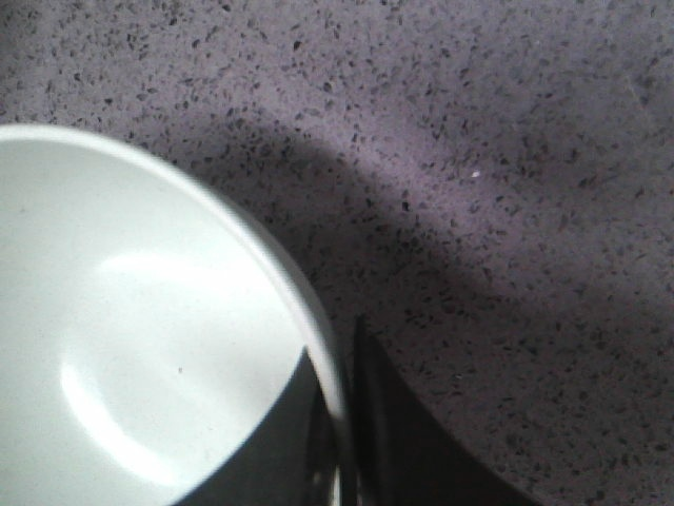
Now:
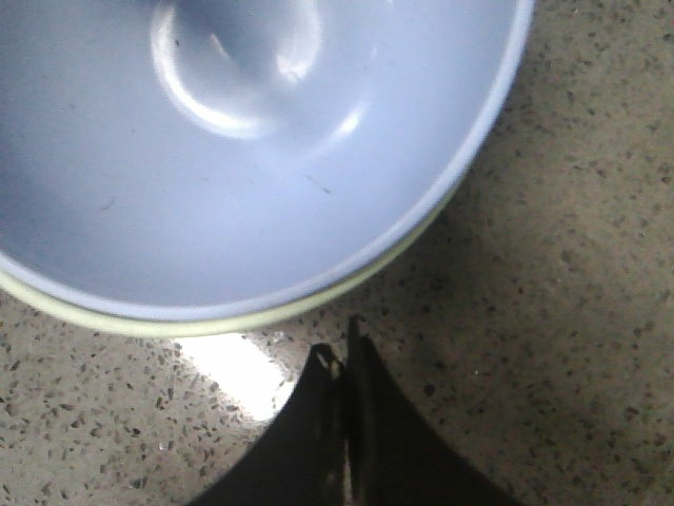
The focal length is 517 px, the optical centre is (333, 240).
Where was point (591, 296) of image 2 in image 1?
[539, 476]
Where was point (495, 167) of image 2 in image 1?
[424, 362]
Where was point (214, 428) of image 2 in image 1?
out of view
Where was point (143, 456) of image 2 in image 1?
out of view
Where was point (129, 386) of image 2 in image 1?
out of view
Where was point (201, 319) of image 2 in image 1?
out of view
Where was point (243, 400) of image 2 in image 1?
out of view
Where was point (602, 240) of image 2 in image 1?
[543, 419]
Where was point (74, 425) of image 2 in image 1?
out of view
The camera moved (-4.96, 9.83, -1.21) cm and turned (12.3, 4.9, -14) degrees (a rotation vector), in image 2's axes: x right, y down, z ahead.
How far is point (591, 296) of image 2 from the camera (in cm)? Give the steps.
Match in image 1: (539, 476)
Lens distortion: small
Without the rotation = (539, 476) rotated by (-12.3, -4.9, 14) degrees = (431, 662)
Shift in y = 662 - 296 = 366 px
Pixels from centre = 662 - 240 = 422 px
Depth = (focal length * move down - pixels from centre * move ahead) / shift = (517 * 9.83 - 422 * (-1.21)) / 366 = (5082.11 - (-510.62)) / 366 = 5592.73 / 366 = 15.3 cm
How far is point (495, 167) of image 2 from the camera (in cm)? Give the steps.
Match in image 1: (424, 362)
Lens distortion: small
Without the rotation = (424, 362) rotated by (-12.3, -4.9, 14) degrees = (336, 500)
Shift in y = 500 - 167 = 333 px
Pixels from centre = 500 - 240 = 260 px
Depth = (focal length * move down - pixels from centre * move ahead) / shift = (517 * 9.83 - 260 * (-1.21)) / 333 = (5082.11 - (-314.6)) / 333 = 5396.71 / 333 = 16.2 cm
